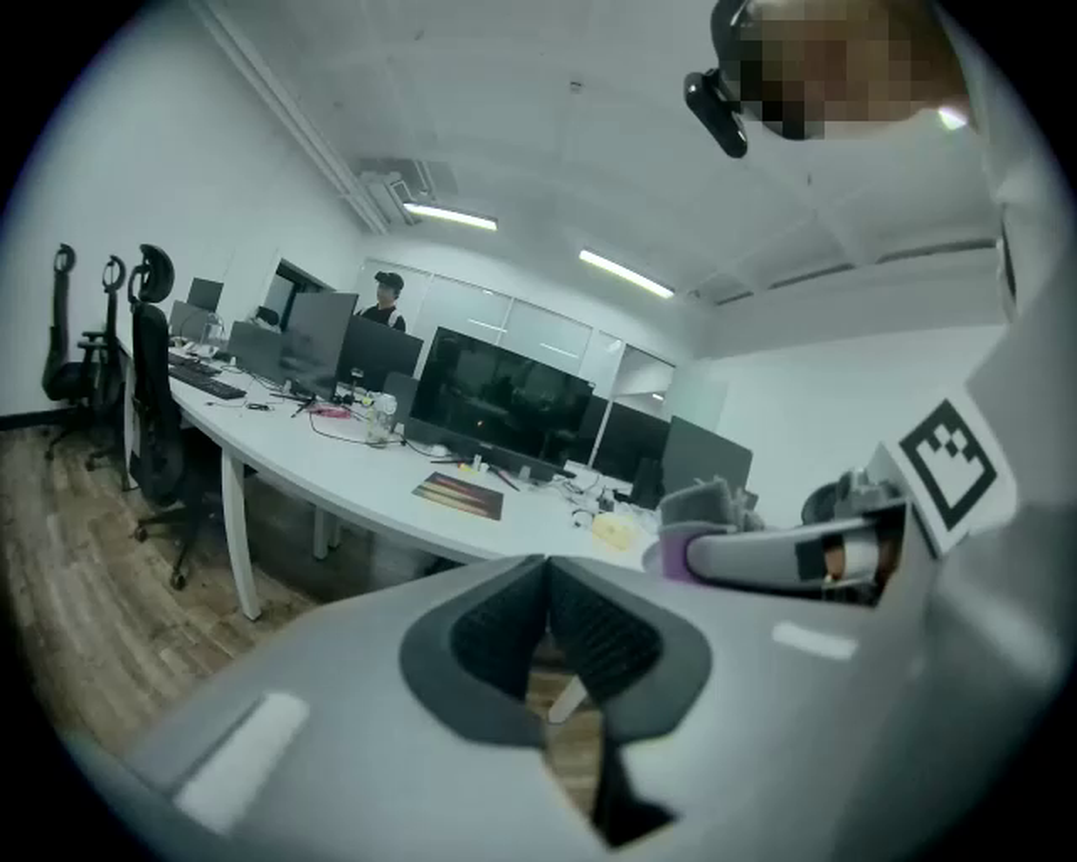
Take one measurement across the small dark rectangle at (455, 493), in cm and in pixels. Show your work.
Actual size: about 22.9 cm
Endpoints: (424, 483), (501, 508)
Size in pixels = sqrt((501 - 424)^2 + (508 - 483)^2) = 81 px
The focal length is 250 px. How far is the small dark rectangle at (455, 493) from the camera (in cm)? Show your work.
Depth = focal length * actual size / size in pixels = 250 * 22.9 / 81 = 70.7 cm
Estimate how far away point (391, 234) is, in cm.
301.8
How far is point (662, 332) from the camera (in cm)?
360.5
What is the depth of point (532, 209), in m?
2.82
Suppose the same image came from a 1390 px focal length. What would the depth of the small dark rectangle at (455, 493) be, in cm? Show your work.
Depth = focal length * actual size / size in pixels = 1390 * 22.9 / 81 = 393.0 cm
